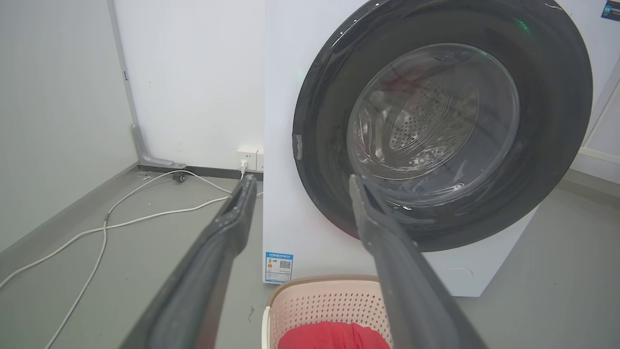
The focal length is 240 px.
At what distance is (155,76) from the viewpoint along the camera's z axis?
1.030m

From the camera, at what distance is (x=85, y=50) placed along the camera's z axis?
82.4 centimetres

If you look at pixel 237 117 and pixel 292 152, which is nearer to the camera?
pixel 292 152

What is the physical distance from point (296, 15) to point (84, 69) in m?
0.928

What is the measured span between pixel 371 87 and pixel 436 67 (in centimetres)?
11.8

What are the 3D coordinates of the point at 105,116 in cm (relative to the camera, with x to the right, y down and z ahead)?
(-83.8, -20.4, 95.8)

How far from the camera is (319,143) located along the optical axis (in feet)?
1.462

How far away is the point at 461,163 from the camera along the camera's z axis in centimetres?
50.2

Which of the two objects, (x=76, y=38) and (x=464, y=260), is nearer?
(x=464, y=260)

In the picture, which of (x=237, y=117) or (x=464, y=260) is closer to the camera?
(x=464, y=260)

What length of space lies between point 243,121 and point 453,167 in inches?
35.47

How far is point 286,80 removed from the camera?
1.377ft

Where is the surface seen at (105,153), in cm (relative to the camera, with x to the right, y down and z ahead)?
(-85.6, -5.3, 97.9)

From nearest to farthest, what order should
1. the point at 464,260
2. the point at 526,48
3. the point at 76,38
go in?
the point at 526,48
the point at 464,260
the point at 76,38

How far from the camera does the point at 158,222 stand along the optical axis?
930 mm

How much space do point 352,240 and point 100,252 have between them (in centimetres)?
83.8

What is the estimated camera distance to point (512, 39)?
0.349 meters

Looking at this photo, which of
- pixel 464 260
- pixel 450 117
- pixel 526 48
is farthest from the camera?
pixel 464 260

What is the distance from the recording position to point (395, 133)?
0.499 meters

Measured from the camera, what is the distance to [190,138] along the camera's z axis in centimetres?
117.2

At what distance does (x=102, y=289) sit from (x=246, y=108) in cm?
82.1

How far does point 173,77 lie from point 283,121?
84.7 centimetres

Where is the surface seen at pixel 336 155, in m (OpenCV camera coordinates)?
(0.054, -0.021, 0.467)
